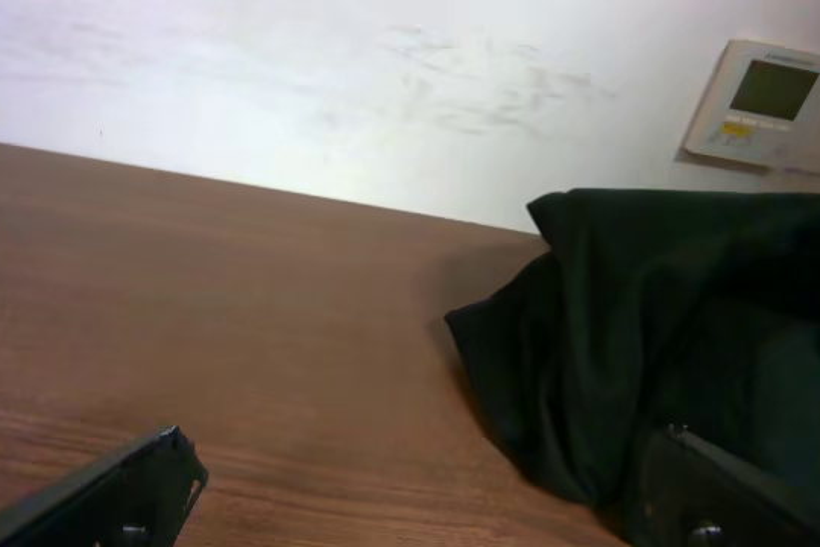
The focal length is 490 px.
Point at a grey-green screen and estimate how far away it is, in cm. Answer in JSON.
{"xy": [767, 104], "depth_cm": 54.4}
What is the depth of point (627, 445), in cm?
28.1
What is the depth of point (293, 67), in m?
0.540
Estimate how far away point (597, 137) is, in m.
0.578
